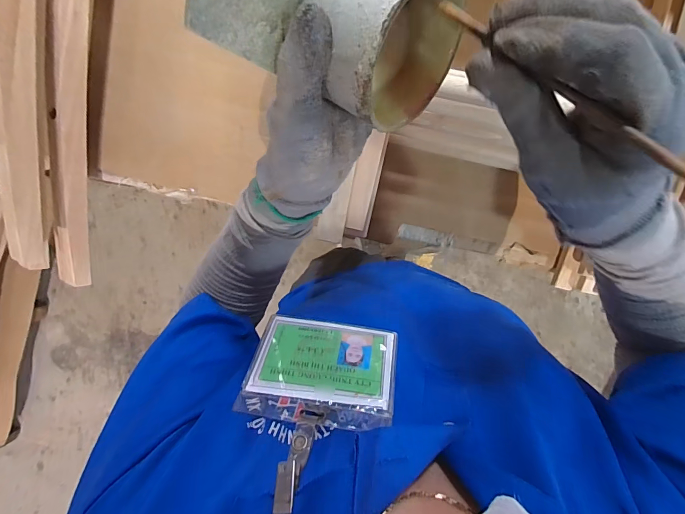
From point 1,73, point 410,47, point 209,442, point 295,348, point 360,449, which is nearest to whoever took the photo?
point 360,449

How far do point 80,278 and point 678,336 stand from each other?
835 mm

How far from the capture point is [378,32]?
0.166m

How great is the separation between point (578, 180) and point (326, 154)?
136mm

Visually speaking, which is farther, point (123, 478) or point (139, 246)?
point (139, 246)

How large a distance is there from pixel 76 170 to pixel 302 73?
0.620 meters

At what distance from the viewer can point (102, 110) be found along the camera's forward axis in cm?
67.3

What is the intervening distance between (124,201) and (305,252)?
730 millimetres

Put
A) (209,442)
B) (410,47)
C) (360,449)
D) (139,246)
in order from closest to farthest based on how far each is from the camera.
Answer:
1. (360,449)
2. (209,442)
3. (410,47)
4. (139,246)

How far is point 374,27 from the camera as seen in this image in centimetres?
16.7

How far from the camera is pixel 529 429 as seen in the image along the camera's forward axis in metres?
0.235

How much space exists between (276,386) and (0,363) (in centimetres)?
171.4

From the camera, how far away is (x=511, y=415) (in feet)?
0.802

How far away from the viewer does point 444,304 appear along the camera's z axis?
1.218ft

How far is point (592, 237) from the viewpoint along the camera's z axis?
0.683 ft

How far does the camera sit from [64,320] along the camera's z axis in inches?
57.72

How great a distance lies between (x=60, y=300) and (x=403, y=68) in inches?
67.07

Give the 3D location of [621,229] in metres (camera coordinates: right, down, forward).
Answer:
(0.150, -0.015, 0.198)

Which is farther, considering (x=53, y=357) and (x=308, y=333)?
(x=53, y=357)

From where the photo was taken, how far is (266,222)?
27.7cm

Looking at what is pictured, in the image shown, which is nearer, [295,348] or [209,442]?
[209,442]

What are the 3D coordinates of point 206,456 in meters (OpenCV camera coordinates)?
(-0.076, 0.111, 0.206)

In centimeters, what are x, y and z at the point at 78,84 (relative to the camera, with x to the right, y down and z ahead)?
(-42.5, -27.8, 59.6)
